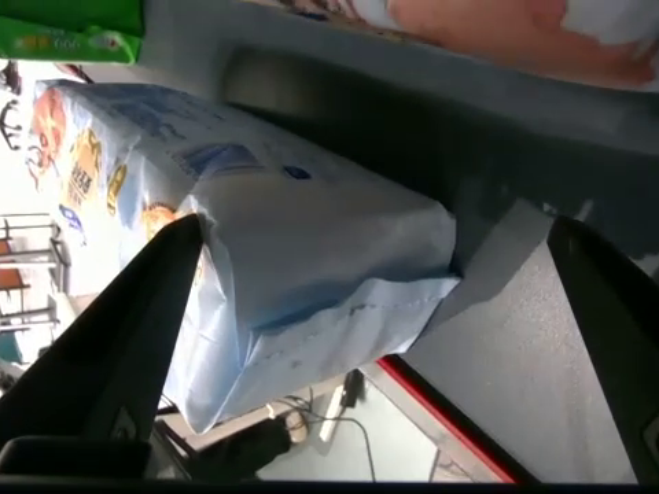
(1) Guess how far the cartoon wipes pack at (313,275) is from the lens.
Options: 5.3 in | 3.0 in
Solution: 5.3 in
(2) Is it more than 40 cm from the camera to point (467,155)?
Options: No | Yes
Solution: No
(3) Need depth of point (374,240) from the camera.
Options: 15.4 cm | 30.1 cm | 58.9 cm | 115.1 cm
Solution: 15.4 cm
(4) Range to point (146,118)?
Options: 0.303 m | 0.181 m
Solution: 0.181 m
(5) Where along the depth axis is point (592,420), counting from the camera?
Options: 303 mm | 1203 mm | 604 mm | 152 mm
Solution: 152 mm
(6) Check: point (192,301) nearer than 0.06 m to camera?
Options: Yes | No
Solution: No
